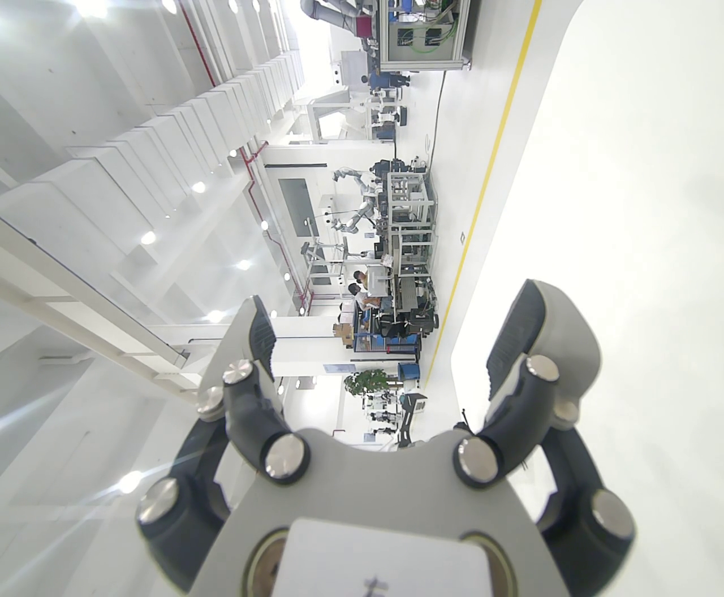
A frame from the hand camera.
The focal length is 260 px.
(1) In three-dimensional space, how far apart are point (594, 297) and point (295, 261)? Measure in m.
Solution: 7.47 meters
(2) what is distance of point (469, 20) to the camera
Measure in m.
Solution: 2.52 meters
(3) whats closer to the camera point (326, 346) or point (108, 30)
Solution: point (108, 30)
